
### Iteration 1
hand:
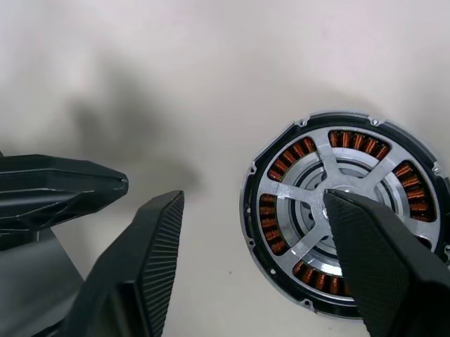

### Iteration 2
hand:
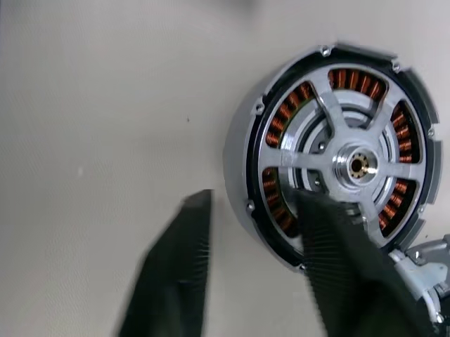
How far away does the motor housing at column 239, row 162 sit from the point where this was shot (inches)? 4.2 in
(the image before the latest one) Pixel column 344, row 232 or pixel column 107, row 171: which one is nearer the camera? pixel column 344, row 232
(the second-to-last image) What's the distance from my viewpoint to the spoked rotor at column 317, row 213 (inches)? 4.2 in
